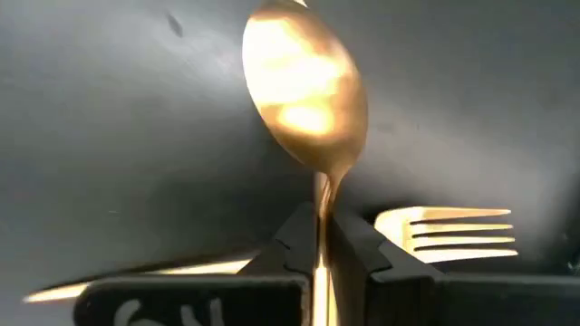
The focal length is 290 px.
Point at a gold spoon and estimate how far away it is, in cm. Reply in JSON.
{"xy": [303, 76], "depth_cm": 11.9}
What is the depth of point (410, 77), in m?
0.13
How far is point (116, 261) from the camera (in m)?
0.12
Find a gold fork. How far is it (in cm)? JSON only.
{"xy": [403, 225], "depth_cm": 13.6}
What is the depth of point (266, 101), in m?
0.12
